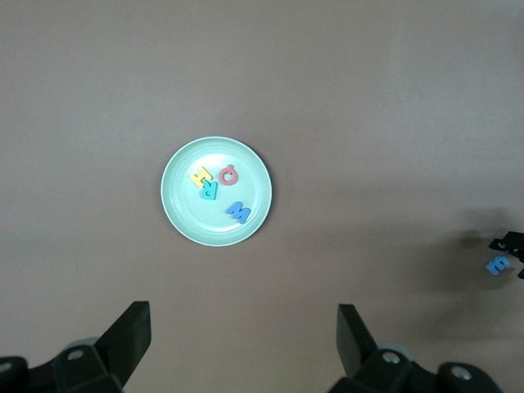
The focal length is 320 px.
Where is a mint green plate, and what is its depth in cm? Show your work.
Position in the image: (202, 219)
Edges: (161, 191), (271, 191)
Apparent size = 271 - 161 = 110 px
True size ≈ 20.0 cm
Depth = focal length × true size / apparent size = 320 × 20.0 / 110 = 58.2 cm
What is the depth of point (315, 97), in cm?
57.8
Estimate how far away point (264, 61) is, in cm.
56.9
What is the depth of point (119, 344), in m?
0.118
